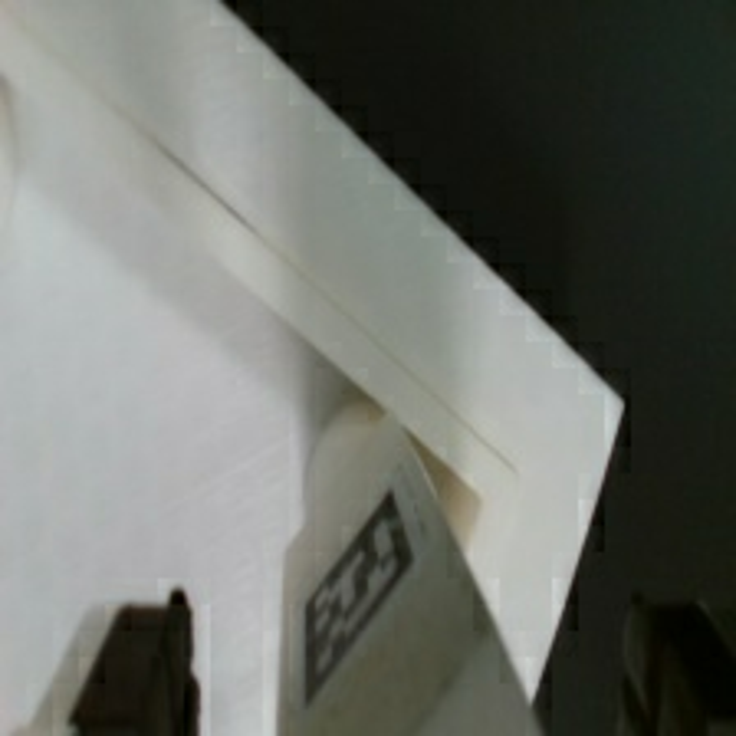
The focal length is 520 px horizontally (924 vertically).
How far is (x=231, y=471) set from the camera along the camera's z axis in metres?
0.14

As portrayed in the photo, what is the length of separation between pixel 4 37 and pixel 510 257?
0.397 feet

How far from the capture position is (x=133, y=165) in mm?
104

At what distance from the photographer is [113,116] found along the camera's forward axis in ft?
0.34

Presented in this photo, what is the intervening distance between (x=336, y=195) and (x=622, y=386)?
0.10m

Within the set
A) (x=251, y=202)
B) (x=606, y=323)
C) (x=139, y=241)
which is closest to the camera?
(x=251, y=202)

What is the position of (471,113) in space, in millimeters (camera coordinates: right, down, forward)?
(27, -38, 141)

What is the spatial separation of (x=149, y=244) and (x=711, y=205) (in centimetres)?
15.8

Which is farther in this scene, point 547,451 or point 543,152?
point 543,152

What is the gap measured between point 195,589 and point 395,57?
3.82 inches

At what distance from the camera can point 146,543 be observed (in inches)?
5.46

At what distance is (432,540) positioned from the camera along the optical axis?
77 mm

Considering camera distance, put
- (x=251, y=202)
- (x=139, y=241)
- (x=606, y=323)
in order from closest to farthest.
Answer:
1. (x=251, y=202)
2. (x=139, y=241)
3. (x=606, y=323)

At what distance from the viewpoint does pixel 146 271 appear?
13.2 cm

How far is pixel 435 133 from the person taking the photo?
140 mm

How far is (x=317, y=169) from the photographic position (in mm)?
109

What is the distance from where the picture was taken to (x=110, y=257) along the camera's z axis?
0.427ft

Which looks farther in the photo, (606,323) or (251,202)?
(606,323)

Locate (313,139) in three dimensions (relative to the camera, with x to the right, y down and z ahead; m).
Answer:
(-0.012, -0.026, 0.109)

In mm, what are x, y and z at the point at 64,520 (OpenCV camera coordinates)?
(-80, 23, 135)

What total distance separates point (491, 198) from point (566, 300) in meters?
0.03

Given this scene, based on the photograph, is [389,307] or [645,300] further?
[645,300]

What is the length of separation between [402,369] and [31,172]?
0.09 m
